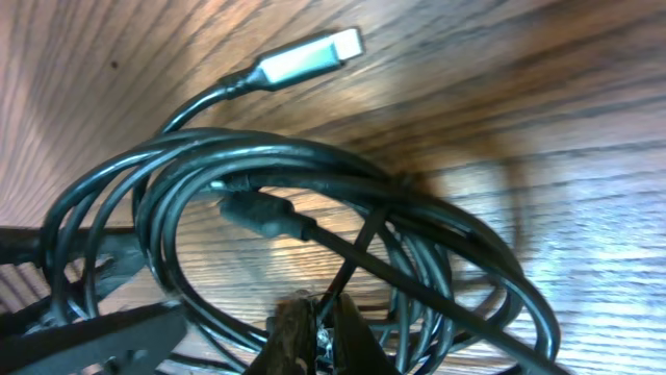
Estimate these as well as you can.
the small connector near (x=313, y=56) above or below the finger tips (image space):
Above.
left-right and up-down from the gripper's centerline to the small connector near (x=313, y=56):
Left: 5 mm; up: 64 mm.
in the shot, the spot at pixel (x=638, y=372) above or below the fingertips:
Below.
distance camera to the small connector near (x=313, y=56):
102 mm.
